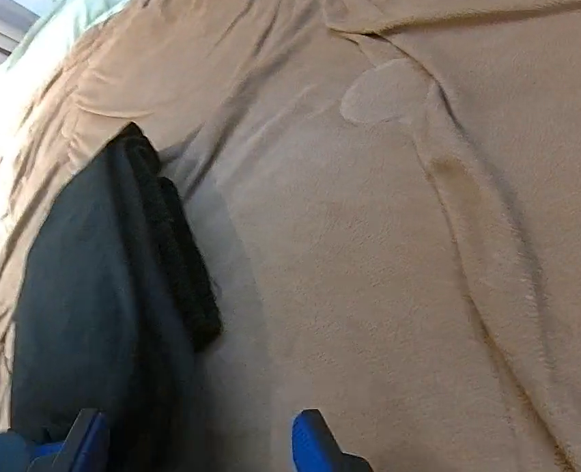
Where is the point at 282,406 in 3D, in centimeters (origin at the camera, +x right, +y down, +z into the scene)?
(-0.2, 7.1, 17.2)

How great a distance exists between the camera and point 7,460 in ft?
0.348

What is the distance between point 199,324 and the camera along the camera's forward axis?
205 millimetres

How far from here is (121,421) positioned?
0.159 metres

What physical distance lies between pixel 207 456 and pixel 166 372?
0.044 metres

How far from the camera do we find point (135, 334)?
17.4 cm

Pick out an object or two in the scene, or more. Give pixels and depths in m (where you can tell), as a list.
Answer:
- tan blanket (443, 190)
- black pants (108, 287): 0.194 m

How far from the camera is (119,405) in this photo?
0.161 m

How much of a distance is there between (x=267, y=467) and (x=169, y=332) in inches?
2.92

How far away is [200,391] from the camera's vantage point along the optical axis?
194mm

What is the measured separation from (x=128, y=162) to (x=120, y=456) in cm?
17.6

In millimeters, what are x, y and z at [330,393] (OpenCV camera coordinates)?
(17, 61, 164)

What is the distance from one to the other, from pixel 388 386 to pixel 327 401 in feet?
0.086

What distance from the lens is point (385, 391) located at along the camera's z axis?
0.152 metres

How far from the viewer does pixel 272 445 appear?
16.4cm
